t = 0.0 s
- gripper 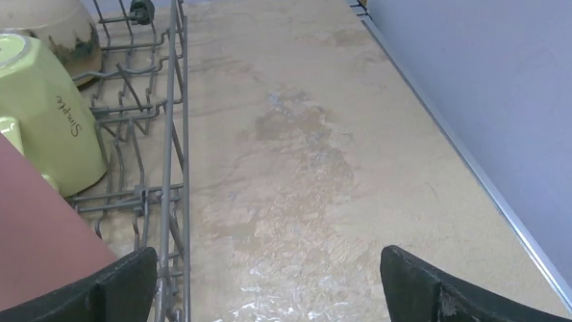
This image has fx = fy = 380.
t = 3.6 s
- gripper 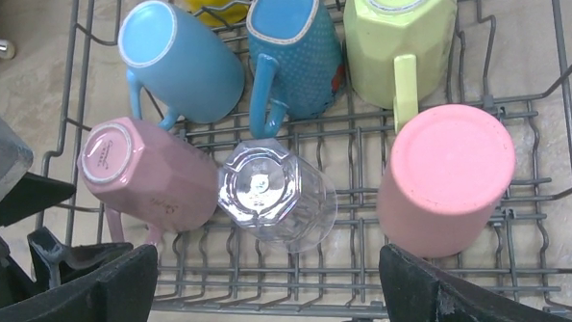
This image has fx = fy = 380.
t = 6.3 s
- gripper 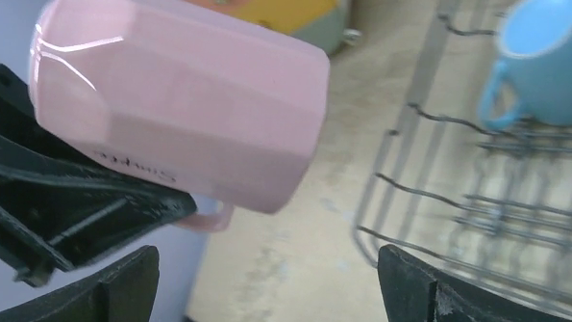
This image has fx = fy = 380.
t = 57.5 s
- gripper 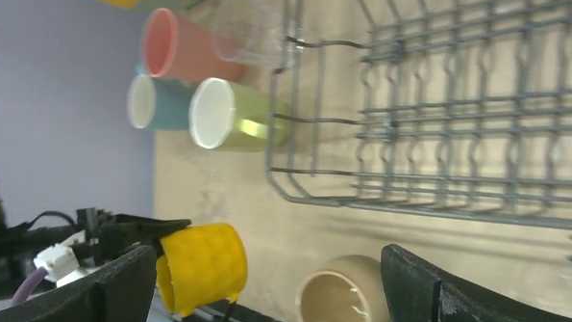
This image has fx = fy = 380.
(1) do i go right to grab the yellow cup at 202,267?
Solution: nope
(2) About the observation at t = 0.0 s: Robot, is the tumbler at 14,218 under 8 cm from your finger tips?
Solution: nope
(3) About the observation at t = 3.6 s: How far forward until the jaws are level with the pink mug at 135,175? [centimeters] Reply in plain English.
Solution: Roughly 11.1 cm.
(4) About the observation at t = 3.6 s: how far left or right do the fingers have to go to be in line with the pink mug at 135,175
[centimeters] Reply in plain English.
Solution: Close to 9.7 cm to the left.
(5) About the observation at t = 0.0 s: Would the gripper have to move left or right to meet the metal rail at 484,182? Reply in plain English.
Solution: Hmm, right.
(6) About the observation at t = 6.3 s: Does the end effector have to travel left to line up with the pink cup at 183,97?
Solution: yep
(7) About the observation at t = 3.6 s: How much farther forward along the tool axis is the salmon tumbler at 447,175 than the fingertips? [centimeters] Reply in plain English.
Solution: Approximately 5.5 cm.
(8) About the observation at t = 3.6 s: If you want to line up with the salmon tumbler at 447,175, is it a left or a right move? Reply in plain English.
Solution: Right!
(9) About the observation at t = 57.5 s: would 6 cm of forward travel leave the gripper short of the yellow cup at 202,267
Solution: yep
